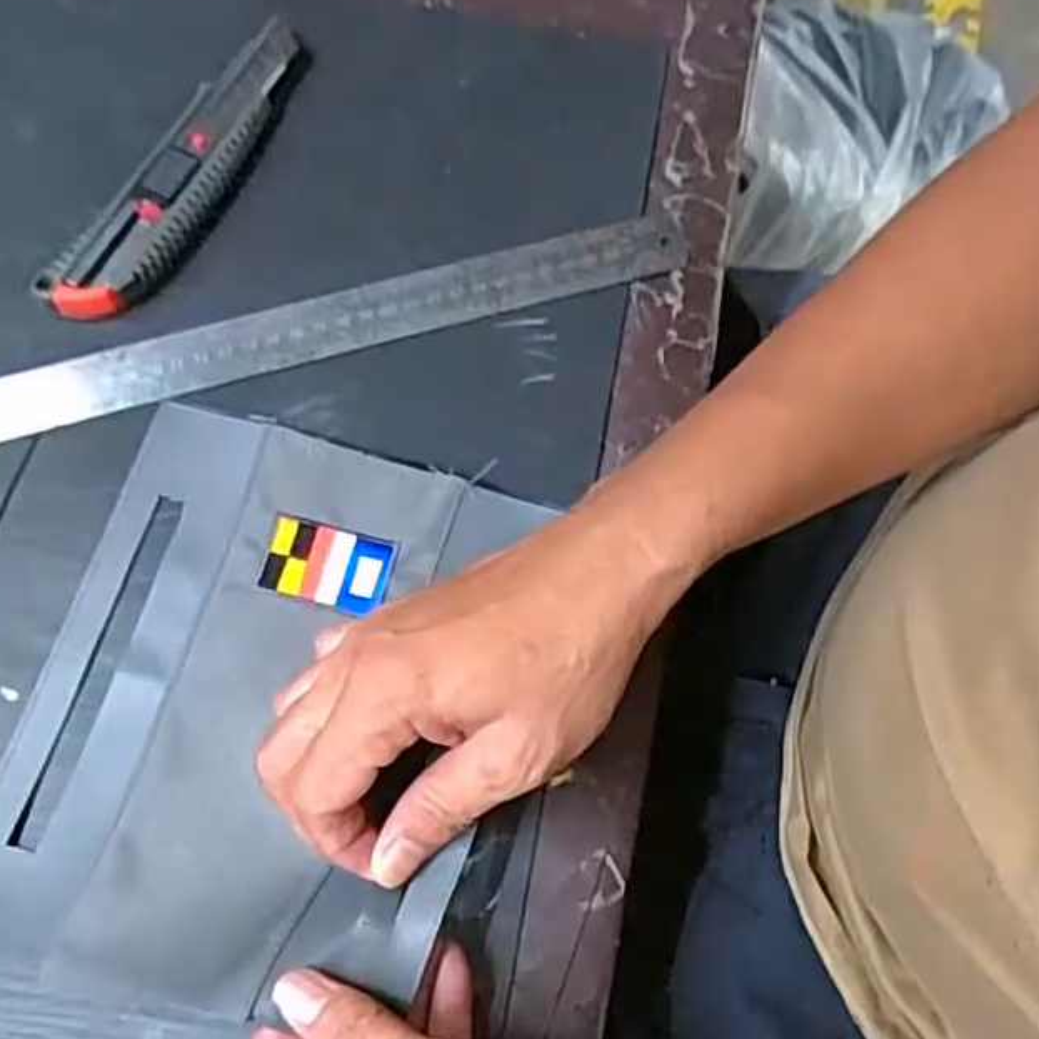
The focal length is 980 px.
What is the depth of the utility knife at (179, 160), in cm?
41.9
